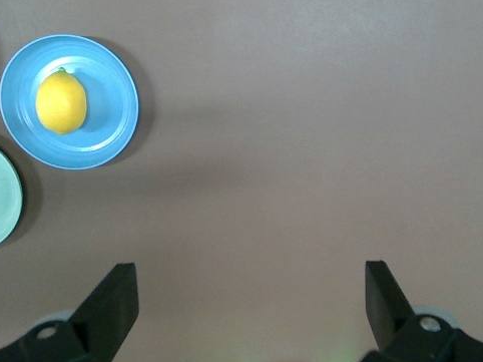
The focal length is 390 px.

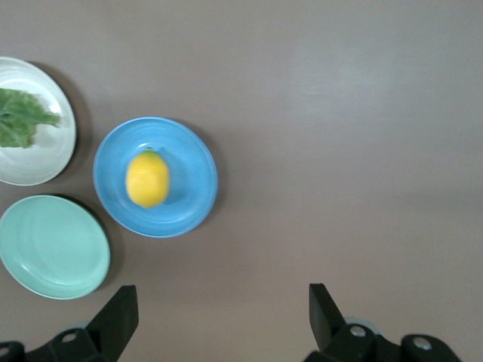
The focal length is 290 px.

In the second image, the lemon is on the left.
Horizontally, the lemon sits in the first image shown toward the left.
